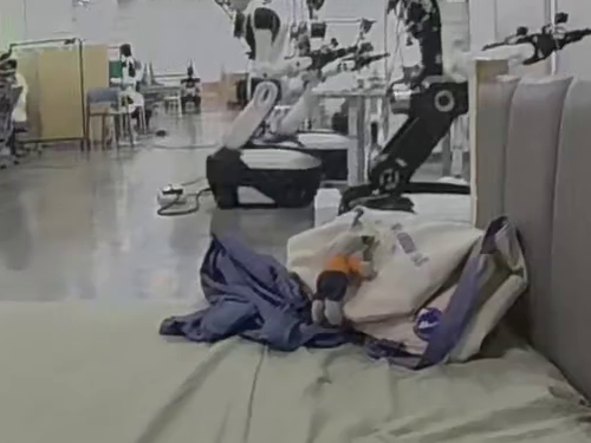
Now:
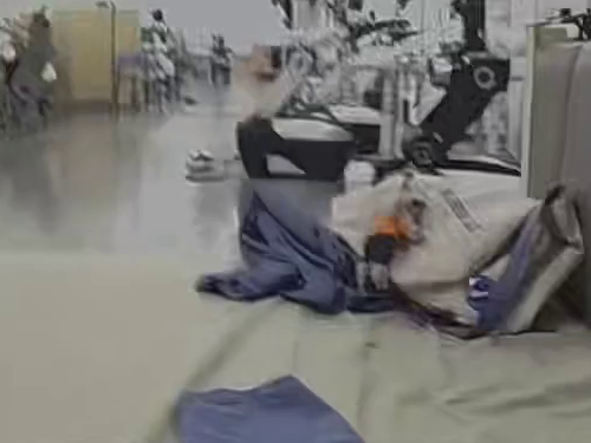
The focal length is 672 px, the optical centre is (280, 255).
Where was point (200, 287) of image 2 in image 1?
[163, 330]
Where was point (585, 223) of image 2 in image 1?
[527, 252]
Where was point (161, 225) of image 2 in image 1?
[136, 260]
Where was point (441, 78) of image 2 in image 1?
[401, 104]
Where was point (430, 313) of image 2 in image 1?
[382, 345]
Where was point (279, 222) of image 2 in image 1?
[236, 263]
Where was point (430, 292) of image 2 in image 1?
[381, 325]
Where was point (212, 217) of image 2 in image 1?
[184, 251]
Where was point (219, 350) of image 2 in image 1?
[179, 391]
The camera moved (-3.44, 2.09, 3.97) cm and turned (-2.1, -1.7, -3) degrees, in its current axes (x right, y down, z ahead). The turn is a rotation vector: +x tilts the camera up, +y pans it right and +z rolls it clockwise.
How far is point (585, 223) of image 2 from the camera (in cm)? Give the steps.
Match in image 1: (527, 252)
Lens distortion: too large to triangulate
Depth by eye ≈ 76.7 cm
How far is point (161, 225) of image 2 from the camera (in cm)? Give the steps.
Match in image 1: (136, 260)
Lens distortion: small
Corrected for the turn = (136, 260) rotated by (2.1, 1.7, 3) degrees = (157, 228)
Shift in x = 157 - 161 = -4 px, too small to triangulate
Depth by eye ≈ 331.0 cm
